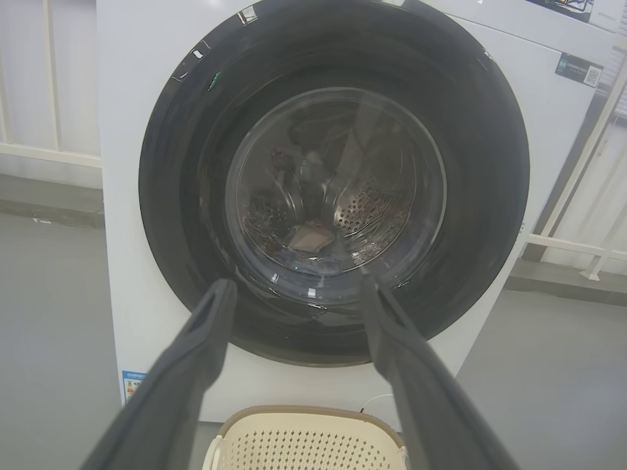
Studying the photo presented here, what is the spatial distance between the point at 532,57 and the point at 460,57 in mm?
119

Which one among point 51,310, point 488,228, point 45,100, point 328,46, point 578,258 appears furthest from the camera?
point 578,258

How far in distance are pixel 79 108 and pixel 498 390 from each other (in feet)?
5.035

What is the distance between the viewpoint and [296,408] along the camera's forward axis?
19.59 inches

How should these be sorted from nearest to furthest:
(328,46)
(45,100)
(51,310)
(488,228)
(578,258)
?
1. (328,46)
2. (488,228)
3. (51,310)
4. (45,100)
5. (578,258)

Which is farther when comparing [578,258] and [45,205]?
[578,258]

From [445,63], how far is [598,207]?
162.4 centimetres

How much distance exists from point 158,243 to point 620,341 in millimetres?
1591

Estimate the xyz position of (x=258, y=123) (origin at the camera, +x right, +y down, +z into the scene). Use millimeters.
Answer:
(-66, -134, 380)

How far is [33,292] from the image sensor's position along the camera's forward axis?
31.54 inches

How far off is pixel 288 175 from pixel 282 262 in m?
0.128

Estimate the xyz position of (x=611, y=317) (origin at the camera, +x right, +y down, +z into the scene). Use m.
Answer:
(1.247, 0.346, 1.325)

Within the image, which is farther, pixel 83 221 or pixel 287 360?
pixel 83 221

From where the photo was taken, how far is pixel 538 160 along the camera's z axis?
0.424 m

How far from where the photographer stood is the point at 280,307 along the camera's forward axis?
1.479 ft

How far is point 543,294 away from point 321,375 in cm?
134.6

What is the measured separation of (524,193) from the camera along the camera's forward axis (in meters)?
0.396

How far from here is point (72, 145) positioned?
109.1 cm

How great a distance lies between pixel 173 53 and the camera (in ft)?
1.070

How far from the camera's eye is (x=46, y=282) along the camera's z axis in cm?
84.4

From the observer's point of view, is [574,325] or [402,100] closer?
[402,100]

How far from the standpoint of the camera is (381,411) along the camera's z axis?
0.588 meters

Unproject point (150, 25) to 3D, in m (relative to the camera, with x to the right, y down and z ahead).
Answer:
(-0.169, -0.218, 0.314)
